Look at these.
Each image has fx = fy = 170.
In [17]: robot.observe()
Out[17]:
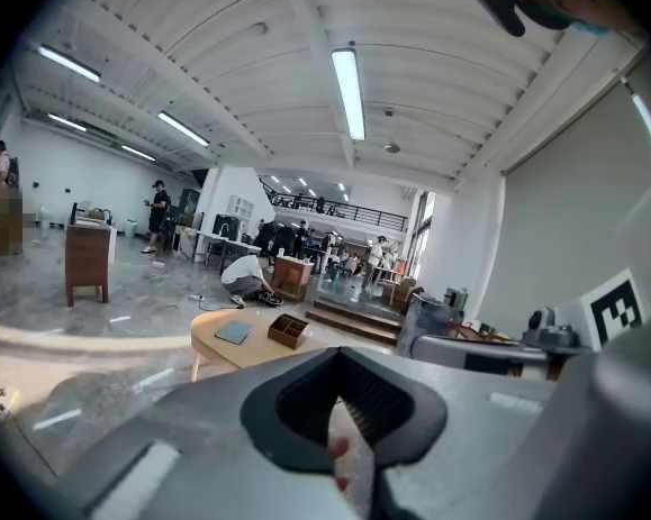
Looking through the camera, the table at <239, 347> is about 0.7 m away.
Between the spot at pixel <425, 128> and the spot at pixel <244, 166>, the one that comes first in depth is the spot at pixel <425, 128>.
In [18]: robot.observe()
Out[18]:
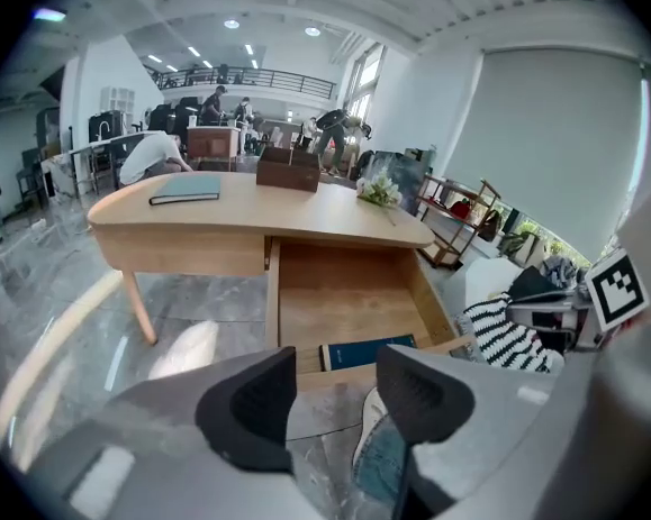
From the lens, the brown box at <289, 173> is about 0.5 m away.
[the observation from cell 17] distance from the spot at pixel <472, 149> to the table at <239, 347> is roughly 3.0 m
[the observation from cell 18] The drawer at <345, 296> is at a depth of 0.3 m.
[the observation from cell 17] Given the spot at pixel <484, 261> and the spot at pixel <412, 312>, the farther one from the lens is the spot at pixel <412, 312>.
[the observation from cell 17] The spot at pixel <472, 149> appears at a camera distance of 1.5 m.
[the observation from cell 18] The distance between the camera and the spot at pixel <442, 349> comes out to 0.2 m.
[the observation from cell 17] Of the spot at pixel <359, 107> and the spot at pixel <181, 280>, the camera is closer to the spot at pixel <359, 107>.
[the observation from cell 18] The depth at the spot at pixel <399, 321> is 0.3 m.
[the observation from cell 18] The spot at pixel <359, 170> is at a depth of 2.6 m.
